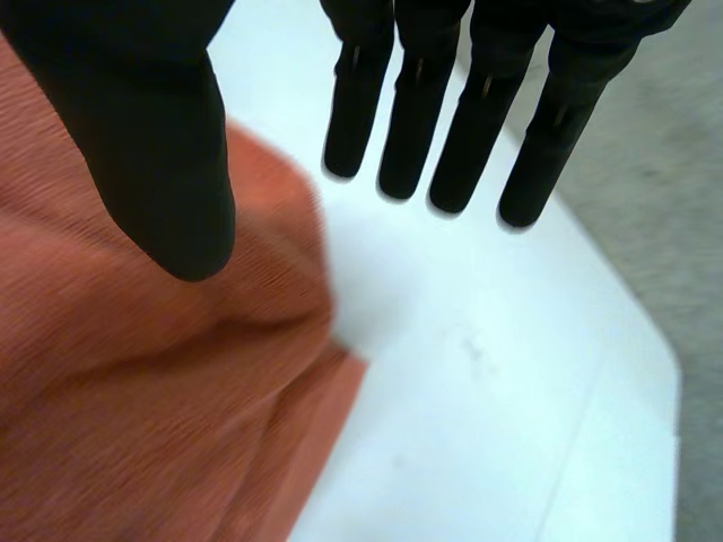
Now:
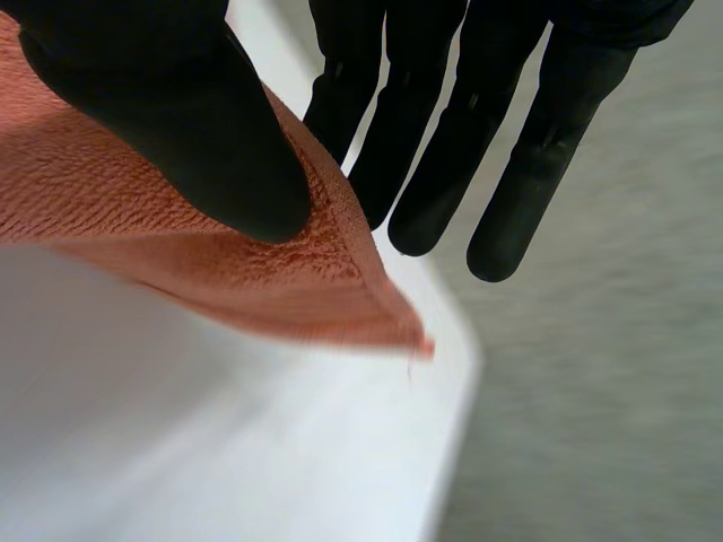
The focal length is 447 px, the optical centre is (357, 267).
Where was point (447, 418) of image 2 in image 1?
[659, 429]
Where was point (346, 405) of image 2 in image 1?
[570, 414]
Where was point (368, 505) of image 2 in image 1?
[608, 511]
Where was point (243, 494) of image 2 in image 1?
[509, 490]
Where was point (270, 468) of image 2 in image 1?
[524, 469]
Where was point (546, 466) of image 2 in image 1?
out of view
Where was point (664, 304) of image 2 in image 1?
out of view
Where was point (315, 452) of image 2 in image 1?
[555, 456]
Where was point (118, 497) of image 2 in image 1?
[428, 485]
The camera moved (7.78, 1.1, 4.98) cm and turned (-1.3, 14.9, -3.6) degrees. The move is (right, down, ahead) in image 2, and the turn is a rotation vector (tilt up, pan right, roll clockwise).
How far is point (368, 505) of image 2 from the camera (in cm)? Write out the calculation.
Same point in image 1: (608, 511)
Lens distortion: small
Without the rotation = (608, 511) rotated by (1.3, -14.9, 3.6) degrees = (457, 486)
Parallax in x = 457 − 368 = 89 px
Pixels from centre = 457 − 357 = 100 px
Depth = (focal length × move right − pixels from centre × move ahead) ÷ parallax = (447 × 7.78 − 100 × 4.98) ÷ 89 = (3477.66 − 498) ÷ 89 = 2979.66 ÷ 89 = 33.5 cm
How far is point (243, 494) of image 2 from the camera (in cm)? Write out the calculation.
Same point in image 1: (509, 490)
Lens distortion: small
Without the rotation = (509, 490) rotated by (1.3, -14.9, 3.6) degrees = (374, 472)
Parallax in x = 374 − 243 = 131 px
Pixels from centre = 374 − 357 = 17 px
Depth = (focal length × move right − pixels from centre × move ahead) ÷ parallax = (447 × 7.78 − 17 × 4.98) ÷ 131 = (3477.66 − 84.66) ÷ 131 = 3393 ÷ 131 = 25.9 cm
